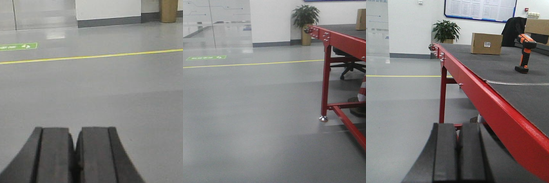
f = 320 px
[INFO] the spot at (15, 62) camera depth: 10.3 ft
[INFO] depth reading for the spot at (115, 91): 7.9 ft
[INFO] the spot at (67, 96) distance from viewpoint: 7.8 ft
